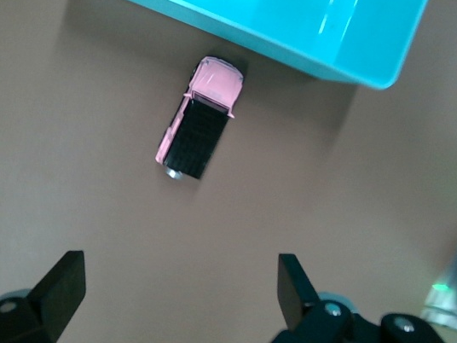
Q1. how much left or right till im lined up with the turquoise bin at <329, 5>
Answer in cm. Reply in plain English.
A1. 15.2 centimeters to the right, roughly.

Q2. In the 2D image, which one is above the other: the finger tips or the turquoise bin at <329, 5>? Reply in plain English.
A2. In the 2D image, the turquoise bin at <329, 5> is above the finger tips.

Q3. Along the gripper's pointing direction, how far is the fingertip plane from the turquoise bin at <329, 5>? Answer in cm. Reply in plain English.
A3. Something like 22.6 centimeters.

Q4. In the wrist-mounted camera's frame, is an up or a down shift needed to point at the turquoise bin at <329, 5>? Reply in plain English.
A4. Up.

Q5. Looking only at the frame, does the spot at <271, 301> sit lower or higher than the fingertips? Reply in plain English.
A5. In the frame, the spot at <271, 301> appears lower than the fingertips.

